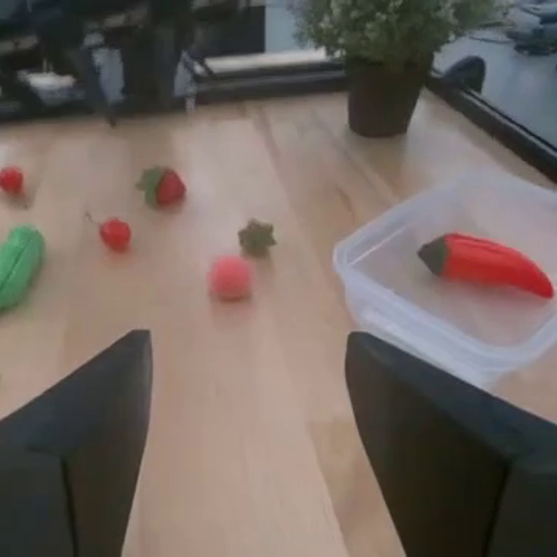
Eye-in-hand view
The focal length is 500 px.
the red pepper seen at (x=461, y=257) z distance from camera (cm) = 33.8
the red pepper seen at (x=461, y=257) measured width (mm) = 30
